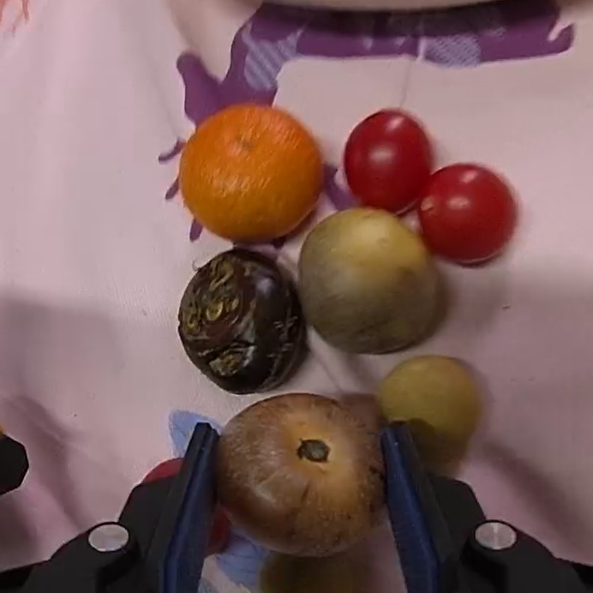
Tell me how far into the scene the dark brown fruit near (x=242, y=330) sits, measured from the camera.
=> 14.9 centimeters
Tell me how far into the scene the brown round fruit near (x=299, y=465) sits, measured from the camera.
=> 11.3 centimeters
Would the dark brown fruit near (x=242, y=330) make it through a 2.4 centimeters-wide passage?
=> No
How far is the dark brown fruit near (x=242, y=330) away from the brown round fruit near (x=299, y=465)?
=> 4.9 centimeters
